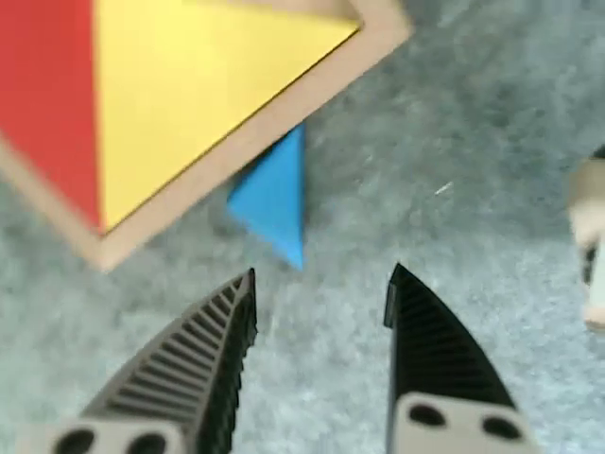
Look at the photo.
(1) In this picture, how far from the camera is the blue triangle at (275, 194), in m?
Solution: 0.13
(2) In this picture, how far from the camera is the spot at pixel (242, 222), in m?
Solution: 0.15
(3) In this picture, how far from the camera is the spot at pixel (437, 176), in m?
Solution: 0.14
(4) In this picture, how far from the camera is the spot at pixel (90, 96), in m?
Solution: 0.12
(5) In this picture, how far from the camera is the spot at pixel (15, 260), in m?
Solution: 0.15
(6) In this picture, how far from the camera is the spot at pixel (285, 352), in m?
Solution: 0.17
